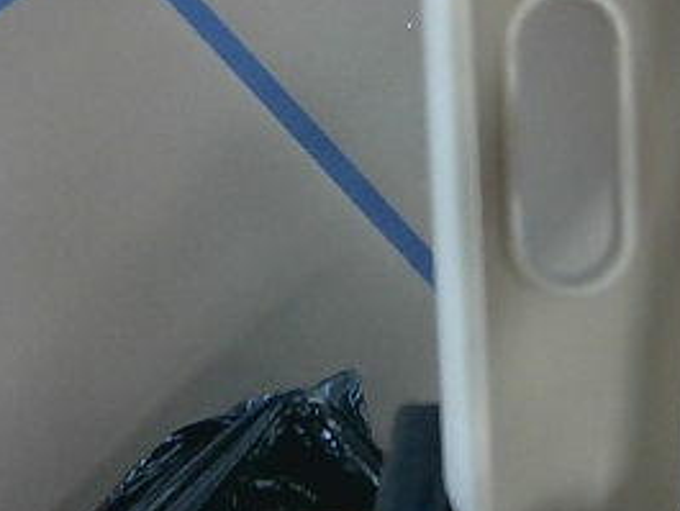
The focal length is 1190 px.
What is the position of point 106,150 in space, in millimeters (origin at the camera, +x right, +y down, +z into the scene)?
(-78, -36, 409)

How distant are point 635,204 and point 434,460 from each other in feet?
0.13

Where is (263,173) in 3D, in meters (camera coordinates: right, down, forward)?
(-0.027, -0.029, 0.426)

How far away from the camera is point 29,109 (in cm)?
40.3

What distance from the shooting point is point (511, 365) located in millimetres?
149

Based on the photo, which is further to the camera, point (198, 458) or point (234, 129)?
point (234, 129)

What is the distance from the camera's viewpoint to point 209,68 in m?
0.43

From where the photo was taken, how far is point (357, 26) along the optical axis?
0.45m

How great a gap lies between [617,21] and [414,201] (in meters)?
0.31

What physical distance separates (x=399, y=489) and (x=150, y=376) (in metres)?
0.27

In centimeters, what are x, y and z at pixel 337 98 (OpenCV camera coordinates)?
(-0.1, -5.8, 44.2)

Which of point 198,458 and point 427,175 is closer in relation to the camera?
point 198,458

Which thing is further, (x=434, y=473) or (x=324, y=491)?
(x=324, y=491)

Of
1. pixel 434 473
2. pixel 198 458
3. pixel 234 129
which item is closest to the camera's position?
pixel 434 473

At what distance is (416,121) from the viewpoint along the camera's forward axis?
0.45m

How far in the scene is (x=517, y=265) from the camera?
5.76 inches

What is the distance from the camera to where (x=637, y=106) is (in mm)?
138

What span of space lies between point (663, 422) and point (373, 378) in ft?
0.93

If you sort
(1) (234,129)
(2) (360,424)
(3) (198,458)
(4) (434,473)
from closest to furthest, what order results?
(4) (434,473), (3) (198,458), (2) (360,424), (1) (234,129)

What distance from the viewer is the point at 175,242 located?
0.41 m

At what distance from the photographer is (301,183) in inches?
16.91

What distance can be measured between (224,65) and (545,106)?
0.25m

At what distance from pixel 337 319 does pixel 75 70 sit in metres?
0.12
